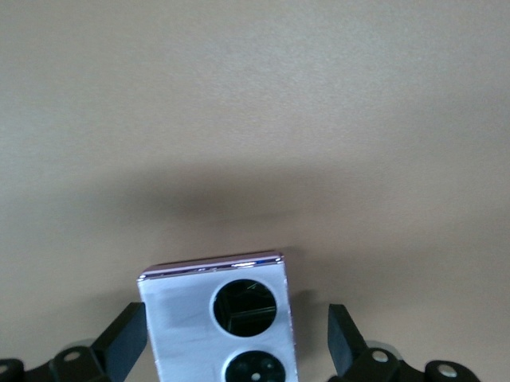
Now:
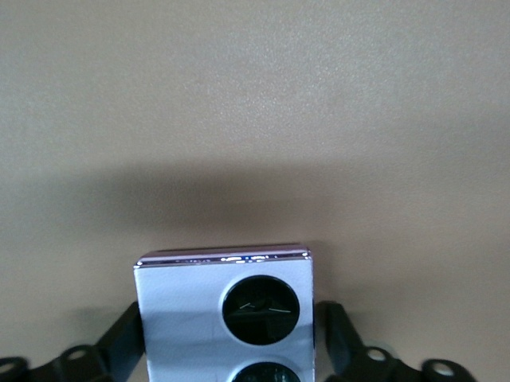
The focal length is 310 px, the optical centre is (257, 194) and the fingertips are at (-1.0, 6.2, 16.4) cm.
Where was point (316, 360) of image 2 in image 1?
[296, 346]
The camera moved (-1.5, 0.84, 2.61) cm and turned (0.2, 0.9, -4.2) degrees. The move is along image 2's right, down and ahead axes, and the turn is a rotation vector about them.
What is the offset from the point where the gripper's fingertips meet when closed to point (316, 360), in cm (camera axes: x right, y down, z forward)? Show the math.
Same point in image 1: (296, 346)
Lens distortion: small
Corrected for the turn = (296, 346) rotated by (-0.2, -0.9, 4.2) degrees = (280, 349)
Disparity in x = 280 - 316 = -36 px
Pixels from centre = 280 - 257 = 23 px
Depth = (focal length * move right - pixels from centre * move ahead) / disparity = (310 * (-1.5) - 23 * 2.61) / (-36) = (-465 - 60.03) / (-36) = -525.03 / (-36) = 14.6 cm
Right of the camera = (x - centre x) * depth / focal length = (316 - 257) * 14.6 / 310 = 2.8 cm
Down from the camera = (y - centre y) * depth / focal length = (360 - 194) * 14.6 / 310 = 7.8 cm
Offset = (right, down, depth) - fingertips = (2.8, 7.8, 14.6) - (-1.0, 6.2, 16.4) = (3.8, 1.6, -1.8) cm
Would the fingertips close on that exact spot? maybe
